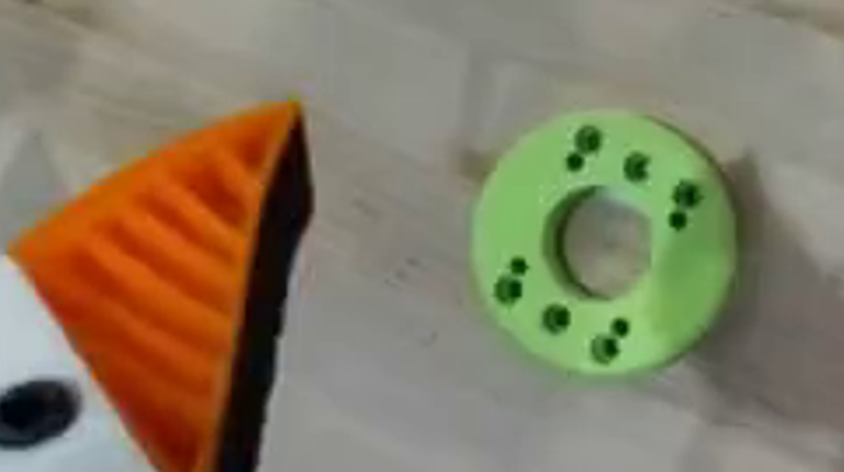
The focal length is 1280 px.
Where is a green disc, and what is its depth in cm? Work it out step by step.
Location: (614, 155)
Opposite edges: (474, 244), (737, 244)
Size in pixels = 737 - 474 = 263 px
True size ≈ 8.9 cm
Distance from the camera = focal length * true size / size in pixels = 1280 * 8.9 / 263 = 43.3 cm
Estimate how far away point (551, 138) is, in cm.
43.3
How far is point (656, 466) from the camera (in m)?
0.431
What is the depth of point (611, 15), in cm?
45.6
